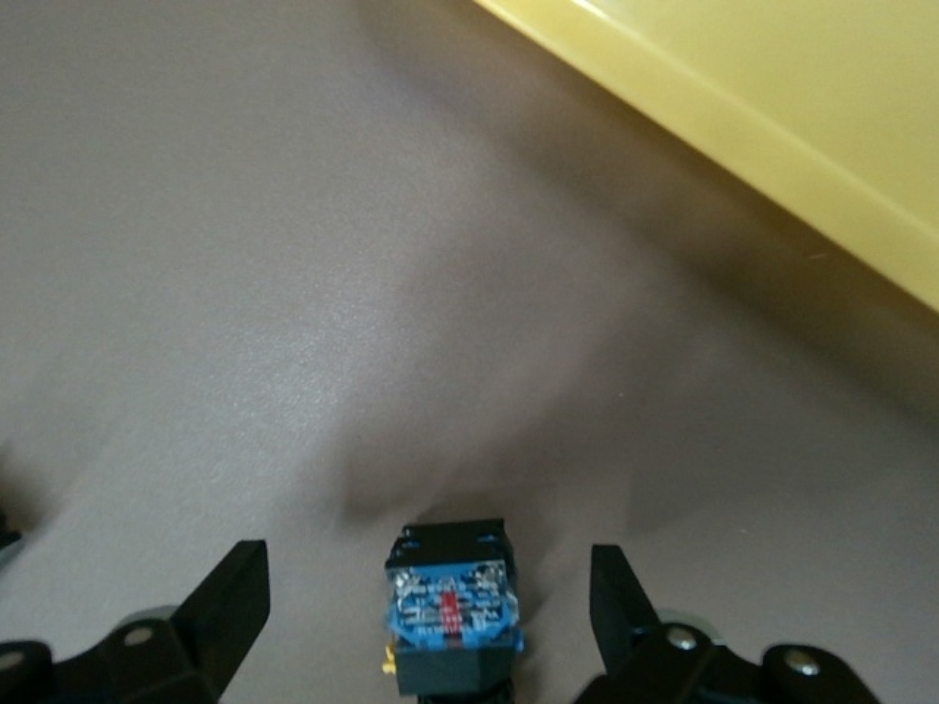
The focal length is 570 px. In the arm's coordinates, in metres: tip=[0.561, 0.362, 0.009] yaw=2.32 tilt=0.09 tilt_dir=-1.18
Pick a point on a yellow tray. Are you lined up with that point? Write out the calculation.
Yellow tray: at (810, 96)
Where the gripper would land: (435, 560)
Offset right in the picture ≈ 0.106 m
Offset up in the picture ≈ 0.130 m
Picture right, in the arm's axes = (cos(yaw), sin(yaw)) = (cos(2.32), sin(2.32)) = (-0.681, 0.732)
Picture up, in the arm's axes = (-sin(yaw), cos(yaw)) = (-0.732, -0.681)
Move = offset right × picture right + offset up × picture up = 0.106 × (-0.681, 0.732) + 0.130 × (-0.732, -0.681) = (-0.167, -0.011) m
New position = tip + move = (0.561, 0.362) + (-0.167, -0.011) = (0.394, 0.351) m
Distance to move = √((-0.167)² + (-0.011)²) = 0.167 m
Lined up (within 0.02 m)? 0.167 ≥ 0.02, so no
